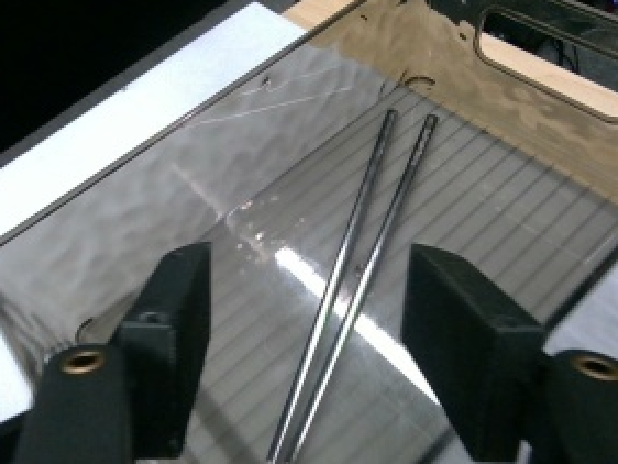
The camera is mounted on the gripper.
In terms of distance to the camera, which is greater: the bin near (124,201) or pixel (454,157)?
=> Pixel (454,157).
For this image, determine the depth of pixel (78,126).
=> Approximately 31.0 cm.
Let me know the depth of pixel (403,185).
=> Approximately 26.1 cm.
